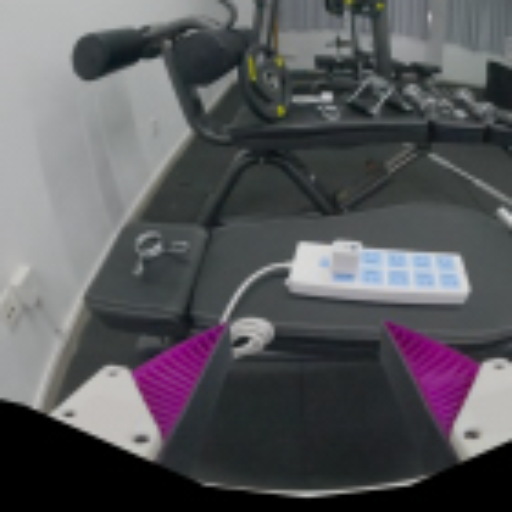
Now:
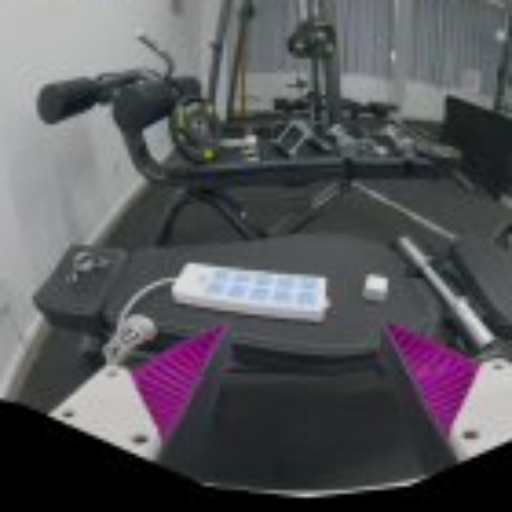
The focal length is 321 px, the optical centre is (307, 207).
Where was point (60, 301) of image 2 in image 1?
[123, 301]
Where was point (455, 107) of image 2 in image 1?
[498, 74]
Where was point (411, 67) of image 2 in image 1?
[447, 30]
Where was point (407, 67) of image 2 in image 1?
[444, 30]
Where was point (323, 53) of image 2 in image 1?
[372, 10]
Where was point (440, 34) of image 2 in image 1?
out of view
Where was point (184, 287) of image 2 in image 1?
[303, 273]
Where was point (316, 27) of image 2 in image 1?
out of view
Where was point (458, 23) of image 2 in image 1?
out of view
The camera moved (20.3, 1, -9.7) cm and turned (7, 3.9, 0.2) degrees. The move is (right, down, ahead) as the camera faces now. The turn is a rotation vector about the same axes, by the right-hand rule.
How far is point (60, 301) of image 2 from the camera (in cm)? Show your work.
In image 1: (123, 301)
Lens distortion: too large to triangulate
Depth ≈ 52.6 cm
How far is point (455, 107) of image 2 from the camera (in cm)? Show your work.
In image 1: (498, 74)
Lens distortion: too large to triangulate
Depth ≈ 292.7 cm
